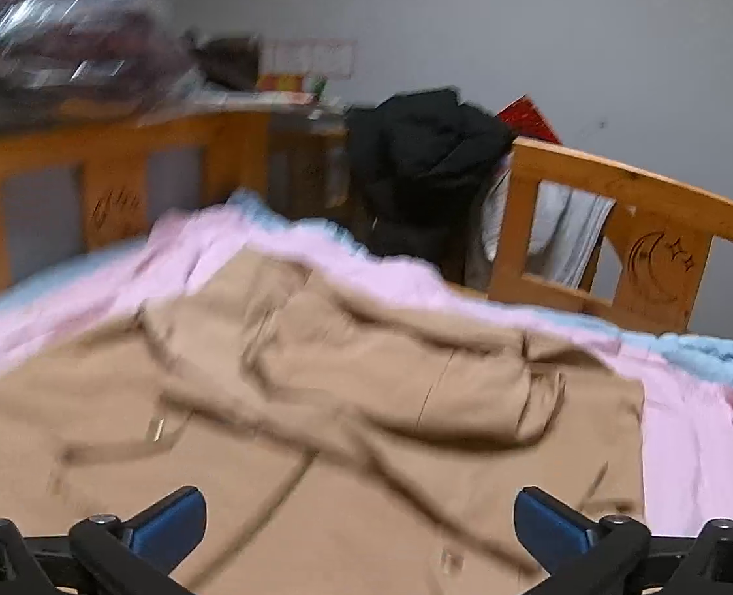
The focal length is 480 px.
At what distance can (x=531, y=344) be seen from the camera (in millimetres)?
477

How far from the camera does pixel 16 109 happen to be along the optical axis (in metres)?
0.499

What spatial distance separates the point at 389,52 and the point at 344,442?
240.7 cm

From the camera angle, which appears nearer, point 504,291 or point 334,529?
point 334,529

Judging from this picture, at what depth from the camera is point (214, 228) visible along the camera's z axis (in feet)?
2.456

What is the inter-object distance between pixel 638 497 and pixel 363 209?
36.33 inches

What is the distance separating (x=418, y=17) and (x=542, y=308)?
2.076 meters

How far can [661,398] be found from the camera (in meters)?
0.443

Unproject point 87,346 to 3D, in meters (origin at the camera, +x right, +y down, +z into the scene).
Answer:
(-0.269, 0.039, 0.417)

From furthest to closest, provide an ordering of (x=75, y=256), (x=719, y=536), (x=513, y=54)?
(x=513, y=54), (x=75, y=256), (x=719, y=536)

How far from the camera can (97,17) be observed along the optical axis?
51.5 cm

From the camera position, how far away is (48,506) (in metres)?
0.250

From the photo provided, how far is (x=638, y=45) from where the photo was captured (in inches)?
66.00

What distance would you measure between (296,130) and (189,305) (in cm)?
68.5

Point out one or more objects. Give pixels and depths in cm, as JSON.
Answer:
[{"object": "bed", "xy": [649, 231], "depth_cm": 57.3}]

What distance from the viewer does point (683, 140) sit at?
66.52 inches

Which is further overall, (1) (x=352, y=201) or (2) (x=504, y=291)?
(1) (x=352, y=201)

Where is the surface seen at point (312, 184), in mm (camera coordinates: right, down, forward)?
(-129, -276, 1163)
